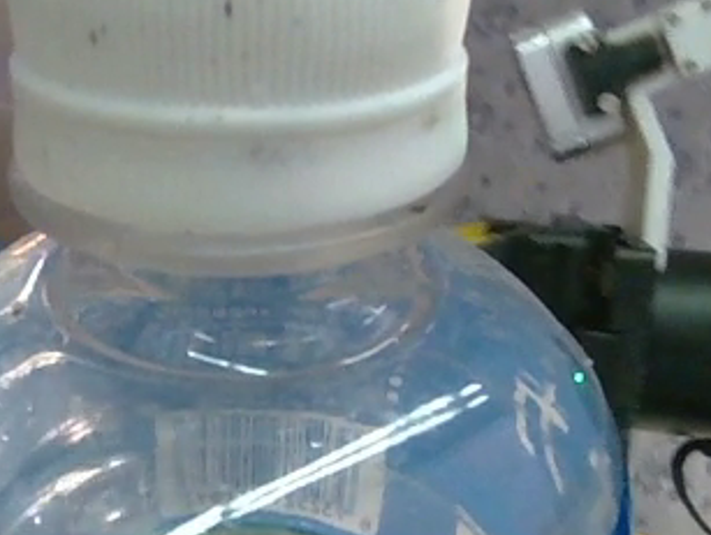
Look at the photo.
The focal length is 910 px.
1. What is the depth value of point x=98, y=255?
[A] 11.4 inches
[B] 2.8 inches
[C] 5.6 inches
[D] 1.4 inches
[B] 2.8 inches
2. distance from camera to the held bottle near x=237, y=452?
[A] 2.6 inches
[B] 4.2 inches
[A] 2.6 inches
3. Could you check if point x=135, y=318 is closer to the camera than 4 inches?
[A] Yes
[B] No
[A] Yes
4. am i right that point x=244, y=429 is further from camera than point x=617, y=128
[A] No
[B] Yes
[A] No
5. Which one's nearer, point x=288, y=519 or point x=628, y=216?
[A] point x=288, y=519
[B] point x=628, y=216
[A] point x=288, y=519
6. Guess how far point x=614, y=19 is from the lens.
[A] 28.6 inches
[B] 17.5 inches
[A] 28.6 inches
